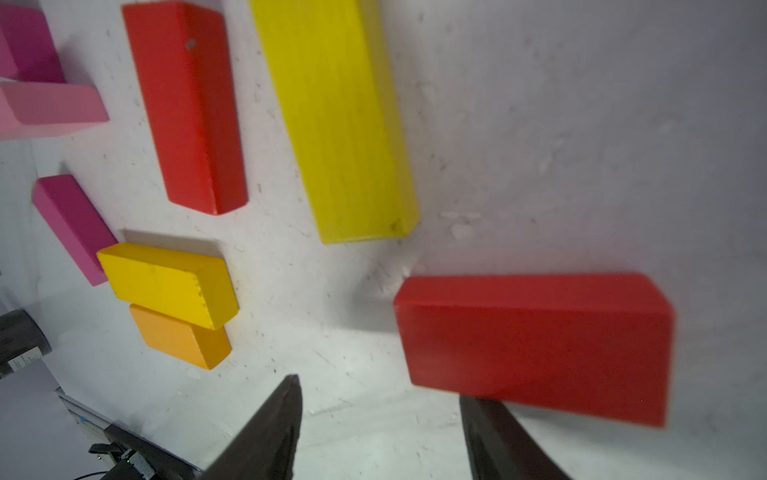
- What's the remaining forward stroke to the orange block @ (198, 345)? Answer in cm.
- Around 3.8 cm
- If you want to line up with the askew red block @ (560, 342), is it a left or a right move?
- Right
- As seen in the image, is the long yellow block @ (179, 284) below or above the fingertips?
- Above
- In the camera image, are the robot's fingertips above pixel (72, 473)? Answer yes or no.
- Yes
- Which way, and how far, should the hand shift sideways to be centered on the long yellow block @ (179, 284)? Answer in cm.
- Left 9.4 cm
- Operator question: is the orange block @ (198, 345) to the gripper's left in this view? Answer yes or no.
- Yes
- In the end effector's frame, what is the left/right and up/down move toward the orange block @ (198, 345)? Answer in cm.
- Left 9.5 cm, down 2.3 cm
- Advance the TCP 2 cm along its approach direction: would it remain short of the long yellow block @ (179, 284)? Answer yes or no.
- Yes
